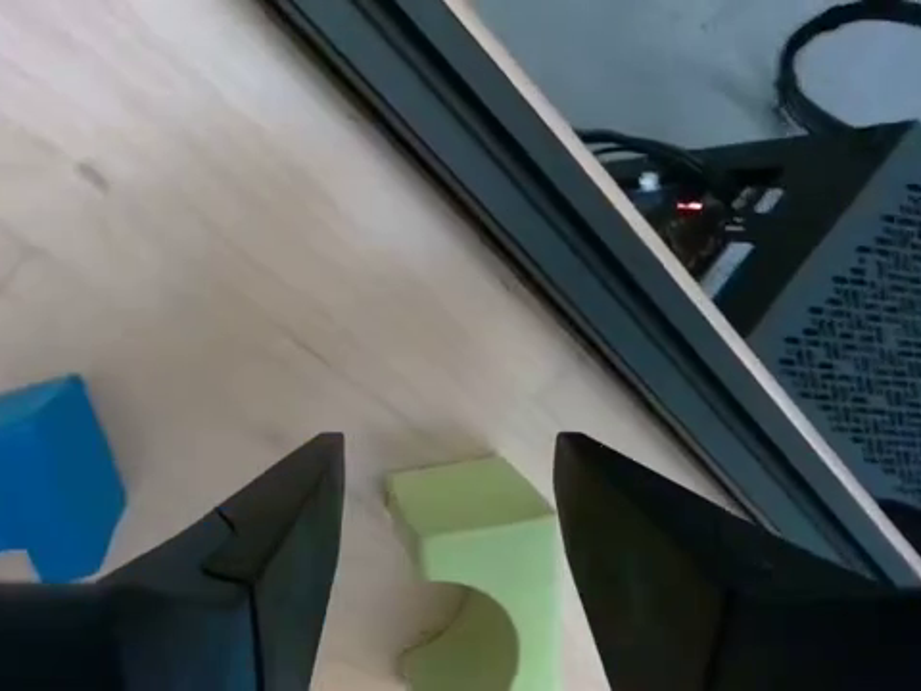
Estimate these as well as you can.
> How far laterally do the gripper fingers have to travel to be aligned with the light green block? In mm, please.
right by 6 mm
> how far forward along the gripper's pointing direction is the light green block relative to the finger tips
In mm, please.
8 mm
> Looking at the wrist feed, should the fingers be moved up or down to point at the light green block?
down
